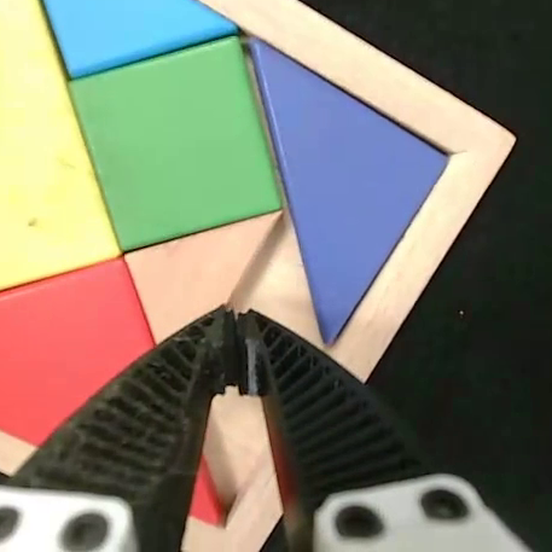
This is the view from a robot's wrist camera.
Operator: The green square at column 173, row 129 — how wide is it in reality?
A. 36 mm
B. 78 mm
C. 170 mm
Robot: A
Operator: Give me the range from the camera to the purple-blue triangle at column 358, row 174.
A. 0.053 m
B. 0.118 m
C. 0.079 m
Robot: B
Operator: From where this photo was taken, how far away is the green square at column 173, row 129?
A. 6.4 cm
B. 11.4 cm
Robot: B
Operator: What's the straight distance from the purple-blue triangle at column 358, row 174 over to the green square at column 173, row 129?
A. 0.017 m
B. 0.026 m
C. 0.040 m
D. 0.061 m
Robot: C
